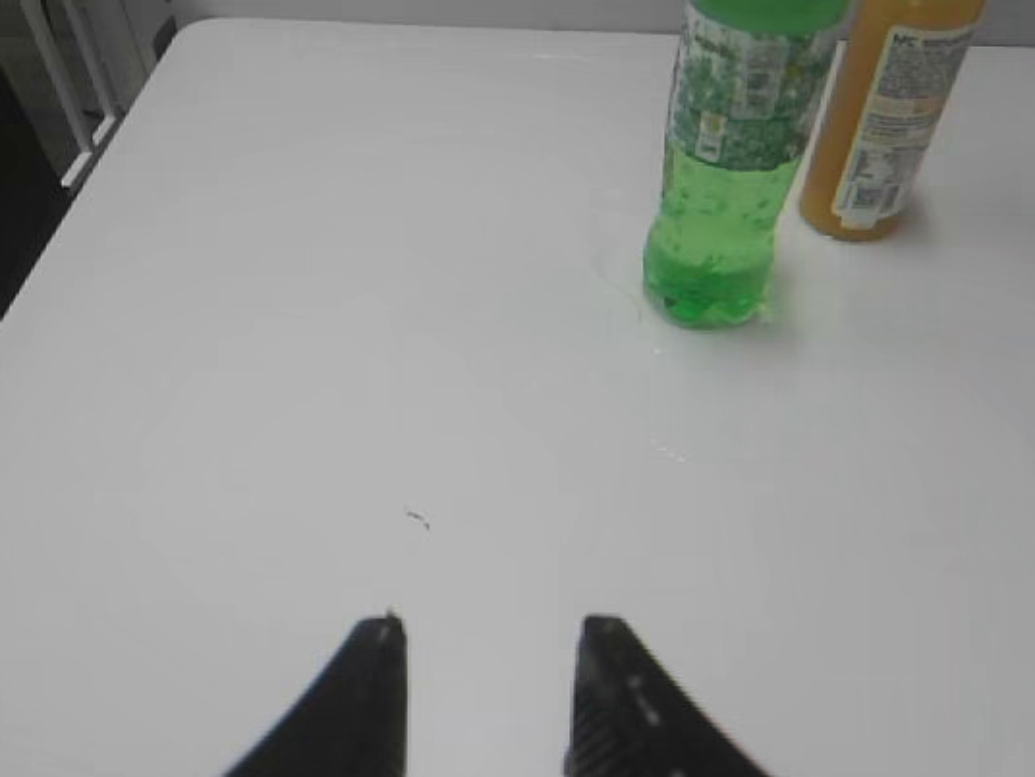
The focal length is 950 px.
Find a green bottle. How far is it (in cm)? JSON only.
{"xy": [727, 165], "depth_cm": 38.8}
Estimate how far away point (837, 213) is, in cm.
49.1
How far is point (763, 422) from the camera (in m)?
0.431
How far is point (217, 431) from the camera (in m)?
0.438
